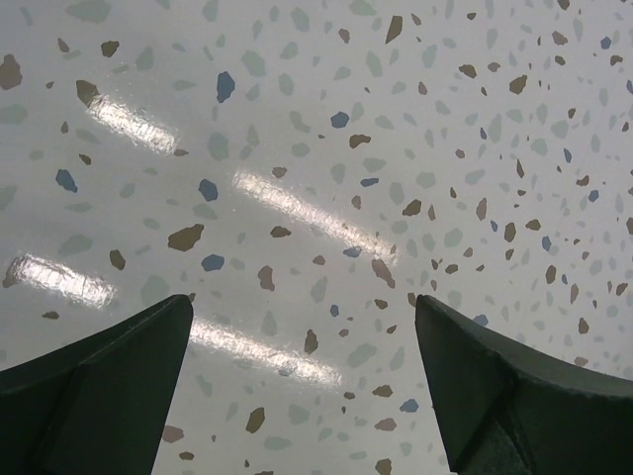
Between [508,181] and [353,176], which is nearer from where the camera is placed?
[353,176]

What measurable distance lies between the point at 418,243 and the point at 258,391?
0.579 feet

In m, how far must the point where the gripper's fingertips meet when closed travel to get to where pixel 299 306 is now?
0.152

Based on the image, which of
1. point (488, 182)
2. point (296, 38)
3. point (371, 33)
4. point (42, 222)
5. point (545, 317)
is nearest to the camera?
point (42, 222)

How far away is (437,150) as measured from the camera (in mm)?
332

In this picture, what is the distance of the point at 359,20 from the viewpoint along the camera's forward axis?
0.986ft

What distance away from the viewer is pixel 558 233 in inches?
15.24

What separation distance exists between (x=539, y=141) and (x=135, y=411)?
1.313 feet

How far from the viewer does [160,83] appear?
255 millimetres

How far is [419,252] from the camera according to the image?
332 millimetres

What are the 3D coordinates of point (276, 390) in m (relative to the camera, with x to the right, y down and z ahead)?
(-0.036, 0.115, 0.296)

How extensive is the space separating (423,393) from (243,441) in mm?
160

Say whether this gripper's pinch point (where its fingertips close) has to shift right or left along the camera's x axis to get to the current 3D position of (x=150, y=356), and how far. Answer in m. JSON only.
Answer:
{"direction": "left", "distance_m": 0.042}

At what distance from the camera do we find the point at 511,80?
13.98 inches

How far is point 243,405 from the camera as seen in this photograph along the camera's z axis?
0.288m

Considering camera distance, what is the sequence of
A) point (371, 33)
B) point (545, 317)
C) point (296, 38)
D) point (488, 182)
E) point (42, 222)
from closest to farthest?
point (42, 222) → point (296, 38) → point (371, 33) → point (488, 182) → point (545, 317)

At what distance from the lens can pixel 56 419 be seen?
0.239 feet

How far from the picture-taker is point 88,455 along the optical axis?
83 mm

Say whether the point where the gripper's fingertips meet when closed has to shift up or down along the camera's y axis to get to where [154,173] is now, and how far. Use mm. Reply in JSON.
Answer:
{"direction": "up", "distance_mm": 69}

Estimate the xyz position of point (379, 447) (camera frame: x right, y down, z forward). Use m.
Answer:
(0.049, 0.179, 0.330)

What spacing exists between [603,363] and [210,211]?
448 mm

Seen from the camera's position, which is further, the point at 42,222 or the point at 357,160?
the point at 357,160

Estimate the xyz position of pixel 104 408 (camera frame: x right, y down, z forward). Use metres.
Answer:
(-0.051, 0.039, 0.088)

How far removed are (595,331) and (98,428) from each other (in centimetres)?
48.2

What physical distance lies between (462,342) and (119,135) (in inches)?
9.62

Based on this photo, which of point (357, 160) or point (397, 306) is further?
point (397, 306)

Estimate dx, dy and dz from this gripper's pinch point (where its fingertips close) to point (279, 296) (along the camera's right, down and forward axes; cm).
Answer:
(-2.5, 1.8, 14.4)
